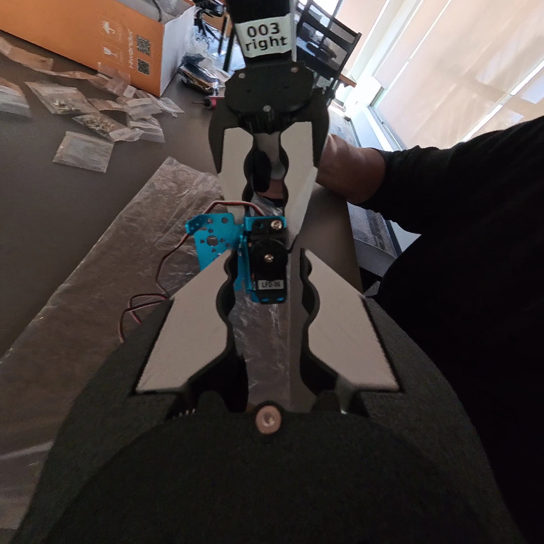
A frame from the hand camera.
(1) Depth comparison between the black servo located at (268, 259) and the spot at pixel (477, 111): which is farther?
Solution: Probably the spot at pixel (477, 111).
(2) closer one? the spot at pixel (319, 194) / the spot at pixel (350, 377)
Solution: The spot at pixel (350, 377), it seems.
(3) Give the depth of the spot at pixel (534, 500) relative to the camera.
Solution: About 0.163 m from the camera.
